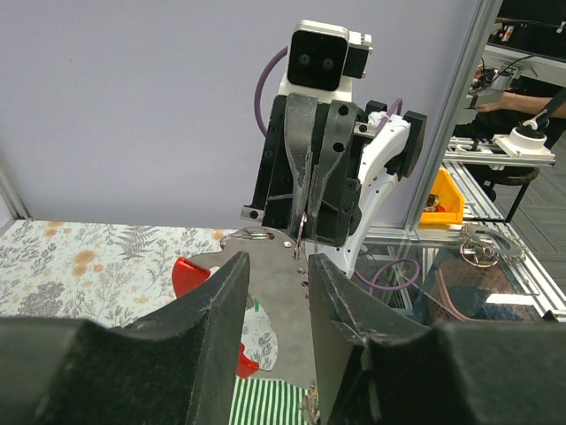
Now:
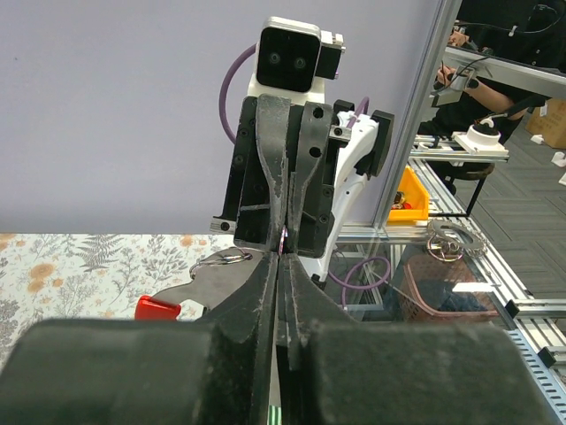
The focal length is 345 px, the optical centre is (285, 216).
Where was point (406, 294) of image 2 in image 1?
[436, 299]
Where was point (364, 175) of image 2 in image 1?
[395, 175]
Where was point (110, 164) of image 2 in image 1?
[149, 159]
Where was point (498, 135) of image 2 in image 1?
[544, 138]
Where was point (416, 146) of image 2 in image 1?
[454, 149]
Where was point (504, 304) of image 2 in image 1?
[542, 314]
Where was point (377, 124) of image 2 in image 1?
[408, 124]
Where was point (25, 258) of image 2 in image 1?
[71, 244]
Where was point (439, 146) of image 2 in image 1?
[478, 149]
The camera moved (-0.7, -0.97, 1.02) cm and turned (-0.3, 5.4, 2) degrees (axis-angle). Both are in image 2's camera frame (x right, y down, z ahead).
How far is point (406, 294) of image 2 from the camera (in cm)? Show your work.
Match in image 1: (436, 299)
Lens distortion: small
With the camera's turn undone = (436, 299) rotated by (0.3, -5.4, -2) degrees = (401, 290)
Parallax in x = 401 − 406 = -5 px, too small to triangulate
Depth by eye ≈ 75.5 cm
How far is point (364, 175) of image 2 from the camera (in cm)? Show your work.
Match in image 1: (395, 175)
Lens distortion: small
With the camera's turn undone = (395, 175) rotated by (0.3, -5.4, -2) degrees = (359, 171)
Parallax in x = 359 − 364 = -5 px, too small to triangulate
Depth by eye ≈ 57.1 cm
